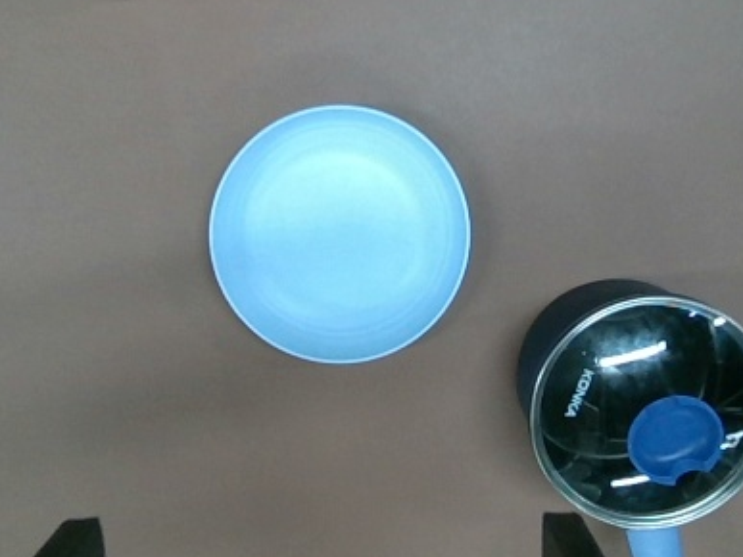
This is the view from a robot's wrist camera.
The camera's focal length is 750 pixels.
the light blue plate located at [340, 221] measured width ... 19.8 cm
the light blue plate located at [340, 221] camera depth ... 58.6 cm
